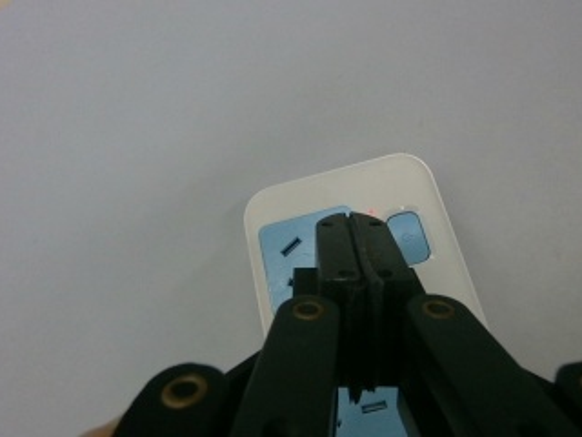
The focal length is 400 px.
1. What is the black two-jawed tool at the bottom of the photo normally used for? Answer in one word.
Gripping
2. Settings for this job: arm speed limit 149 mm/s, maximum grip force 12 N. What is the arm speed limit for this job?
The arm speed limit is 149 mm/s.
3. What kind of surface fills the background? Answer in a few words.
A plain grey surface
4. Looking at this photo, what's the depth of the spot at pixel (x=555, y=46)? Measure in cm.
17.9 centimetres or so.
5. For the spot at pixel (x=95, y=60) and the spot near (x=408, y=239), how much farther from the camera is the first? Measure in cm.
9.3 centimetres more distance.
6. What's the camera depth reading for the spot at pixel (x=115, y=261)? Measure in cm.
18.1 centimetres or so.
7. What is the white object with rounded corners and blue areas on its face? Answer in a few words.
A small panel or device
